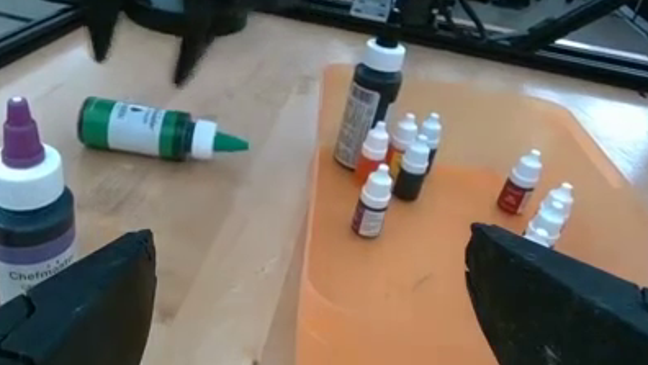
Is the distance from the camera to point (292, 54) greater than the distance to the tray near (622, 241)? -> Yes
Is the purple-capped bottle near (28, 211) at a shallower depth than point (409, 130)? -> Yes
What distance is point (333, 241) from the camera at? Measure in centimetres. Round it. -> 34 centimetres
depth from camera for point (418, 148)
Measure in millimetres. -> 371 millimetres
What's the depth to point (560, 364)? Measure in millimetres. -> 84 millimetres
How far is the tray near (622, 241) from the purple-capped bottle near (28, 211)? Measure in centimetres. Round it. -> 32 centimetres
